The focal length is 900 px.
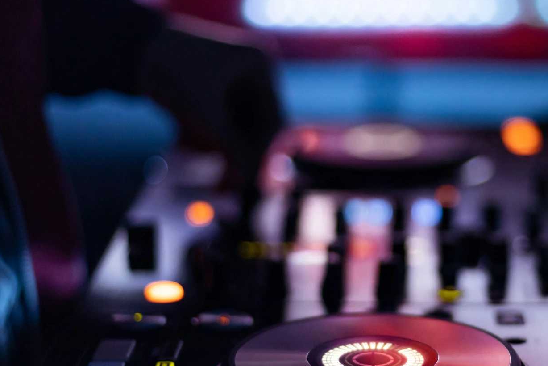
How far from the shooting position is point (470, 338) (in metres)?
0.67

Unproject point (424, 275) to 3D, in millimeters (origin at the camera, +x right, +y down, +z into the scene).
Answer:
(152, 93, 894)

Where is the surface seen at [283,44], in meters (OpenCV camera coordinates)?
(0.02, -0.33, 2.18)

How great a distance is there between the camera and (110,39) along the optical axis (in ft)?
4.08

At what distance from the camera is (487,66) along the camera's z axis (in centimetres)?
213

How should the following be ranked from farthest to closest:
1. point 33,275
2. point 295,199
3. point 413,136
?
point 413,136 → point 295,199 → point 33,275

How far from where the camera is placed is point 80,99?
2152 mm

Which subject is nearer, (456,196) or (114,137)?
(456,196)

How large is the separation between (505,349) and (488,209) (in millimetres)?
403

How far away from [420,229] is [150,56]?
439 mm

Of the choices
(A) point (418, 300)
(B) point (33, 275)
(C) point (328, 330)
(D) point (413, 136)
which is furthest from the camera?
(D) point (413, 136)

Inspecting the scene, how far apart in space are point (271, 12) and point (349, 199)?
1077 mm

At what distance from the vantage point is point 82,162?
90.3 inches

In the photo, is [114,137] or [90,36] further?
[114,137]

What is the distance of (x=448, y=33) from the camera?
211 centimetres

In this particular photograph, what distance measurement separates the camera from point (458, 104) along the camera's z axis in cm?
225

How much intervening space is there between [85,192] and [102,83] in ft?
3.21

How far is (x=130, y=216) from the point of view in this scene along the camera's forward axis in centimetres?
114

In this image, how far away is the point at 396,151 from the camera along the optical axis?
4.44ft

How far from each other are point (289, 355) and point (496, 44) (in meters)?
1.60

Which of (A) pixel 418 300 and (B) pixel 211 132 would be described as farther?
(B) pixel 211 132

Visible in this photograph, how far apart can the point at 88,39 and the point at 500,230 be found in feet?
2.00

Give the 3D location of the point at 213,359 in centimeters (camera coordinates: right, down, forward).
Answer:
(-5, 14, 70)
